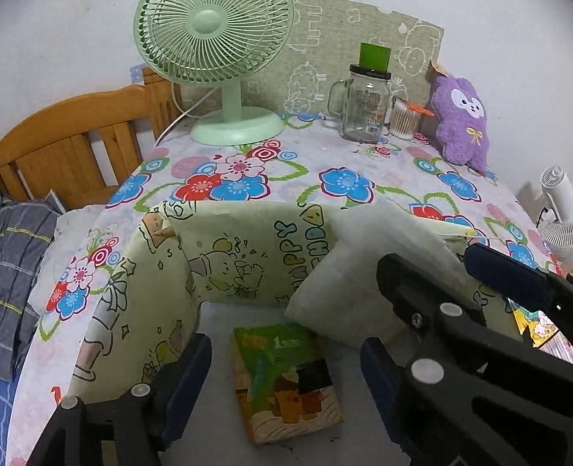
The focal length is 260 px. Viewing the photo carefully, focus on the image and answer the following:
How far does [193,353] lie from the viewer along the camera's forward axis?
8.7 centimetres

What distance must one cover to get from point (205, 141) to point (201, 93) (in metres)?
0.196

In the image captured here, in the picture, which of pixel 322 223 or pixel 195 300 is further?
pixel 195 300

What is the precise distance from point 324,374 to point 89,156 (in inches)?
30.99

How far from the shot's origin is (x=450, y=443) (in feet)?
0.092

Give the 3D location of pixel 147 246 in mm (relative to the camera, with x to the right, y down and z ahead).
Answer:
(-71, 5, 122)

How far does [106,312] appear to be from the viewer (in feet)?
0.288

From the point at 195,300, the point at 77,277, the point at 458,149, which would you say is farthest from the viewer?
the point at 458,149

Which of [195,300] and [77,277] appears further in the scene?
[77,277]

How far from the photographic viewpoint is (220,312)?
18.5 centimetres

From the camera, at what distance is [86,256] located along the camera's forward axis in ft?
0.764

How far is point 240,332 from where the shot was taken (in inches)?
5.79

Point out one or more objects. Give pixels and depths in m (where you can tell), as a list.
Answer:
- small green picture book (285, 381): 0.126 m
- desk (324, 158): 0.393 m
- wooden headboard (66, 140)
- green cup (375, 55): 0.348 m
- fabric storage box (144, 295): 0.115 m

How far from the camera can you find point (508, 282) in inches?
3.72

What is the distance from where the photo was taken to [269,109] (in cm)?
55.3

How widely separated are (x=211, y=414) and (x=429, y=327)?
0.142 m

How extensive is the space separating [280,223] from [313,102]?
499 millimetres

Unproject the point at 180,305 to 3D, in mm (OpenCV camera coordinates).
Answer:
(-67, 44, 152)
